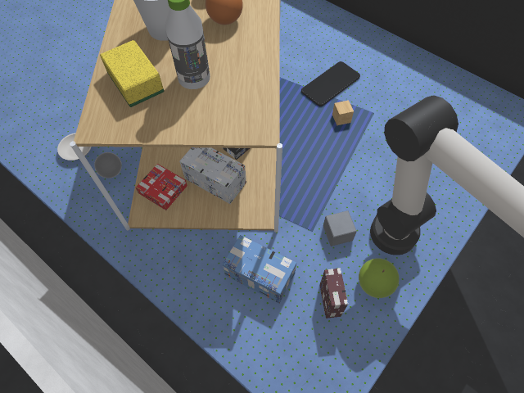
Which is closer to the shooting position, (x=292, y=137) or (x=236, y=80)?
(x=236, y=80)

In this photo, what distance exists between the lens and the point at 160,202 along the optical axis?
92.9 cm

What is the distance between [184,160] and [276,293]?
34.1 centimetres

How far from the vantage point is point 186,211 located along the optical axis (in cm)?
94.7

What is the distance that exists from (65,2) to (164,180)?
754mm

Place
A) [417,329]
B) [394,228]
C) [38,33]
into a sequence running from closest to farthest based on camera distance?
[394,228] < [38,33] < [417,329]

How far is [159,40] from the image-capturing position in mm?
782

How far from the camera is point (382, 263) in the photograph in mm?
822

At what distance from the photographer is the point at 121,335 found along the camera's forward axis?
1.667 meters

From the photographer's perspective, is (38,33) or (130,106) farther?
(38,33)

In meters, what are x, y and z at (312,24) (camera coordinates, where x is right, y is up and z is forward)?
(0.145, 0.496, 1.251)

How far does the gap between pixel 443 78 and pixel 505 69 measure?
0.469 feet

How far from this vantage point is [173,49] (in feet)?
2.163

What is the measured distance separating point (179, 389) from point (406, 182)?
48.32 inches

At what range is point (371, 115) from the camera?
1.080 meters

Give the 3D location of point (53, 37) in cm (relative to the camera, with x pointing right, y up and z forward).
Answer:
(-59.2, 45.3, 123.6)

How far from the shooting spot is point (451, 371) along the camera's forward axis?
1590mm
